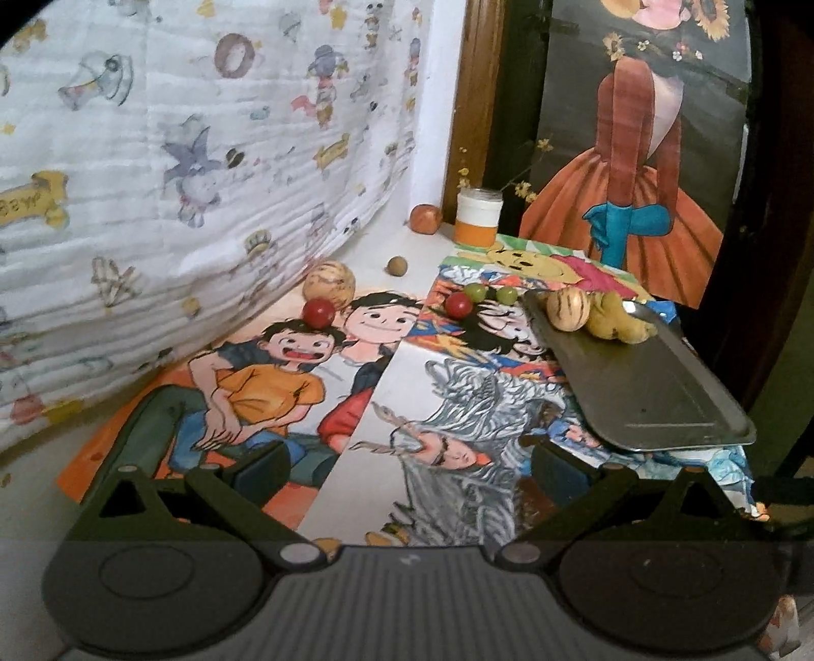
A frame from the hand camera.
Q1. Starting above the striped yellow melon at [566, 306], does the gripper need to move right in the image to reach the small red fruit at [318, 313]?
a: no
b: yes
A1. a

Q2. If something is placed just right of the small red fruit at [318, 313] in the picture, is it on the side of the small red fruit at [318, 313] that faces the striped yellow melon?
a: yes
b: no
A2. a

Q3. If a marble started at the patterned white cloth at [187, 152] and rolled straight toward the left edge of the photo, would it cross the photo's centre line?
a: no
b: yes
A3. a

